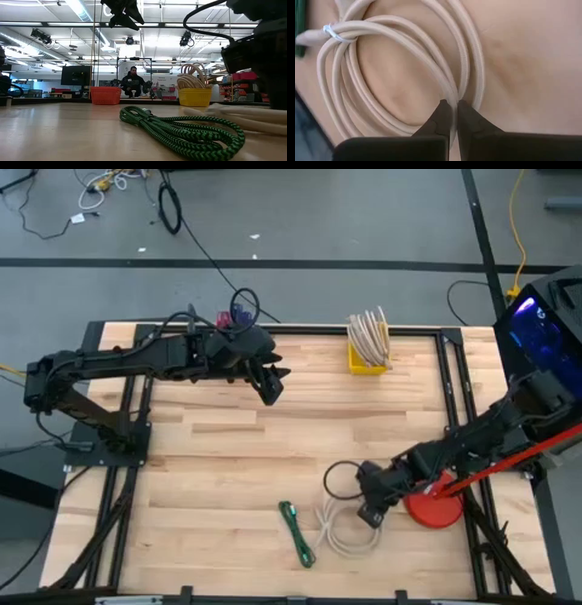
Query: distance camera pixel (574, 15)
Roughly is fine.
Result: Roughly 75 millimeters
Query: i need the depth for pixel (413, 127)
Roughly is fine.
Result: Roughly 136 millimeters
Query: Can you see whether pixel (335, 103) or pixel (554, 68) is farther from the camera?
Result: Pixel (335, 103)
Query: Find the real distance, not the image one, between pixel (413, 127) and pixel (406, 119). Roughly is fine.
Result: Roughly 11 millimeters
